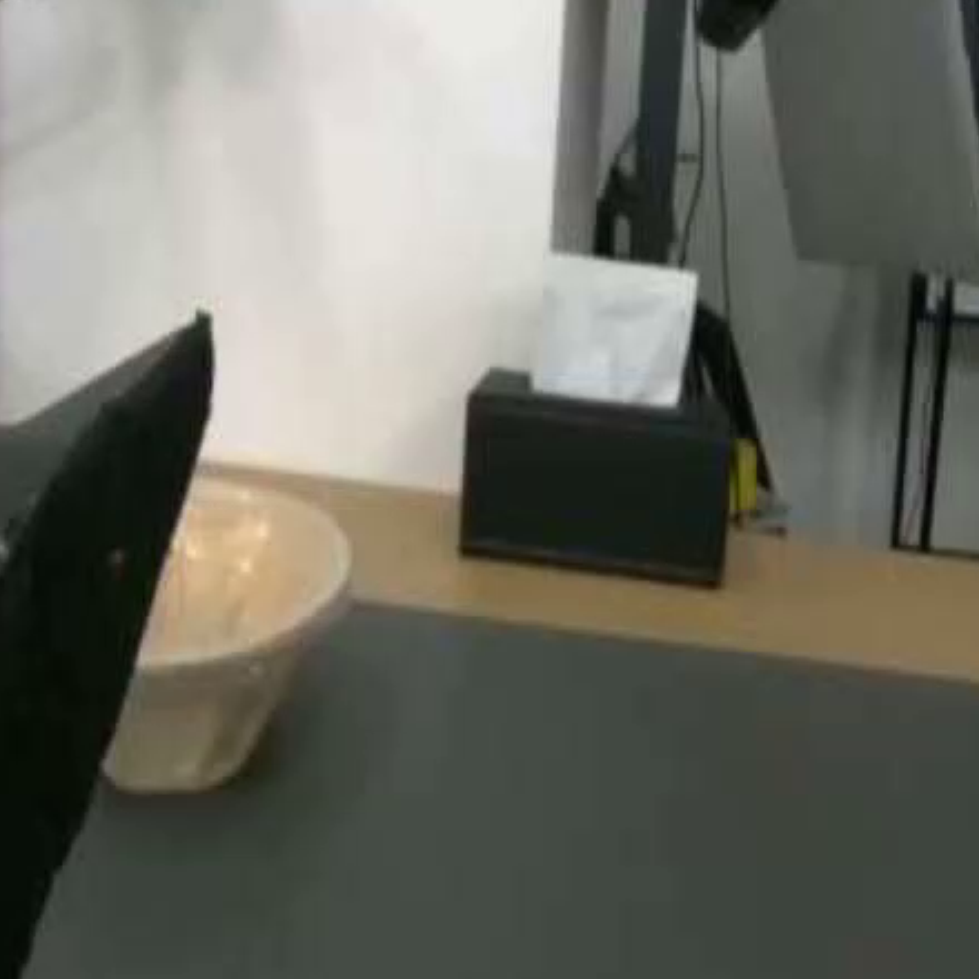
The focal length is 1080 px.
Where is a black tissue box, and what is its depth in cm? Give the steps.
Pixel: (597, 488)
Opposite edges: (465, 460), (727, 494)
Size in pixels = √((727 − 465)² + (494 − 460)²) = 264 px
Real size ≈ 19.3 cm
Depth = focal length × real size / size in pixels = 1080 × 19.3 / 264 = 79.0 cm
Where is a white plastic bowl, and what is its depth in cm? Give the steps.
Pixel: (256, 570)
Opposite edges: (187, 791), (284, 497)
Size in pixels = √((284 − 187)² + (791 − 497)²) = 310 px
Real size ≈ 16.1 cm
Depth = focal length × real size / size in pixels = 1080 × 16.1 / 310 = 56.1 cm
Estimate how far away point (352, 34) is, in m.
0.951
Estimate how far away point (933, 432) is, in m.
2.246
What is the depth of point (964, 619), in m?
0.766
